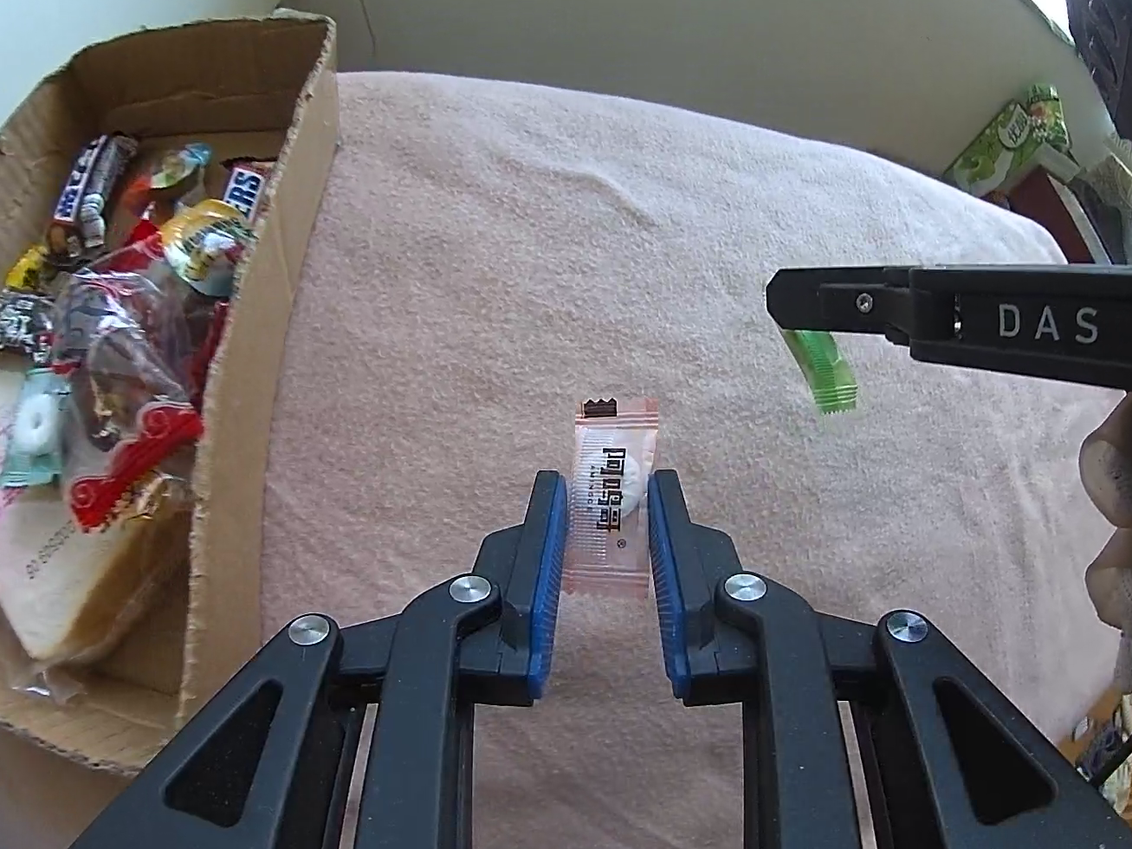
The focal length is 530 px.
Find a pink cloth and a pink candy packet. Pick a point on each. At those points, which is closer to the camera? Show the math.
Pink cloth: pixel (513, 252), depth ~ 21.1 cm
Pink candy packet: pixel (614, 432), depth ~ 12.8 cm
Comparison: 12.8 < 21.1
Answer: pink candy packet
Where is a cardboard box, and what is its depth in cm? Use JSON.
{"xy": [253, 88], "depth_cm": 18.5}
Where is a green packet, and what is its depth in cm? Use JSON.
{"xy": [831, 378], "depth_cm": 15.7}
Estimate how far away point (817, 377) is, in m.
0.16
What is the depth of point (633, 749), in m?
0.13
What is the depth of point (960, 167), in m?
0.85
